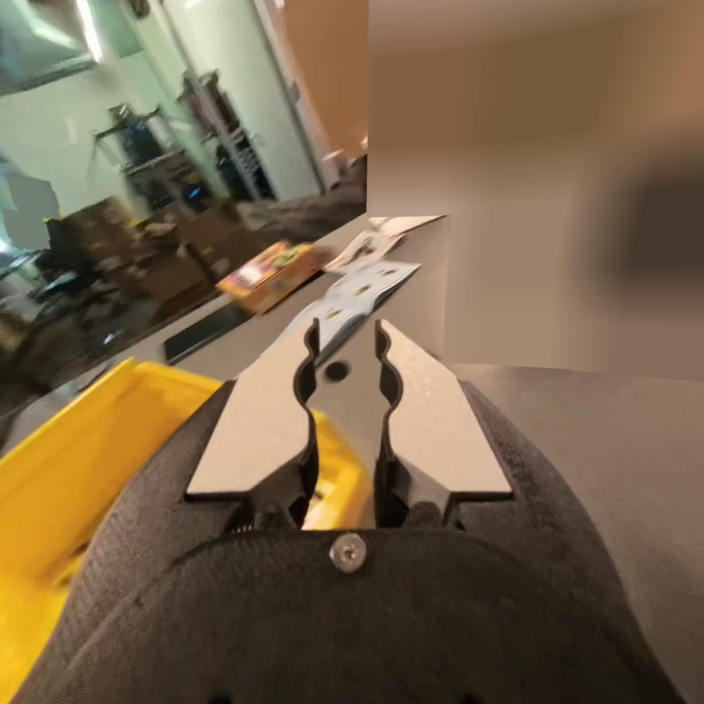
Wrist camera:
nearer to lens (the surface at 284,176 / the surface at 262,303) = The surface at 262,303.
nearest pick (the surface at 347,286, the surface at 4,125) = The surface at 347,286.
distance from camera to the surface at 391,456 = 7.2 cm.
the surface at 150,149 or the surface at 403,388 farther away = The surface at 150,149.
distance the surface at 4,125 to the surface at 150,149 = 154.2 cm.
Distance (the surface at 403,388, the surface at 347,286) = 39.6 cm.
